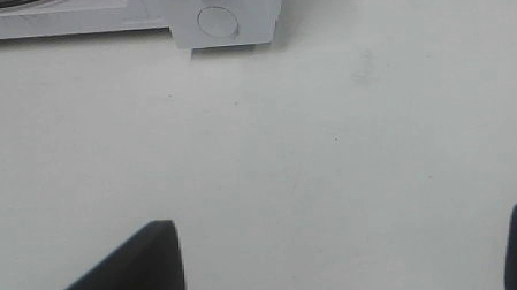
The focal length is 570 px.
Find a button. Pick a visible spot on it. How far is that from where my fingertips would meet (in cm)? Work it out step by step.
Where the fingertips would meet: at (332, 254), depth ≈ 12.0 cm
Button: at (218, 22), depth ≈ 51.7 cm
Forward = object depth - fingertip depth = 51.7 - 12.0 = 39.7 cm
Right of the fingertips ≈ -10.2 cm
Down from the fingertips ≈ -10.6 cm
Straight-line distance = √(forward² + right² + down²) = √(39.7² + (-10.2)² + (-10.6)²) = 42.3 cm
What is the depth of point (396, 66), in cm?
52.0
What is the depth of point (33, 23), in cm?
53.1
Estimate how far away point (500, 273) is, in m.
0.379
